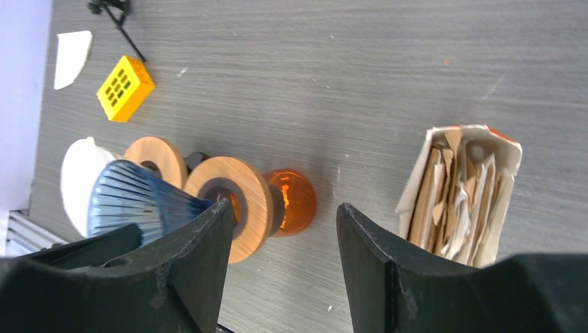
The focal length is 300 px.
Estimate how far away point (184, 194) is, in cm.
24.6
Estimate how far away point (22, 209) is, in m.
0.756
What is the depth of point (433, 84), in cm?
32.8
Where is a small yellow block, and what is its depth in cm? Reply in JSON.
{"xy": [127, 87], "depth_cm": 50.0}
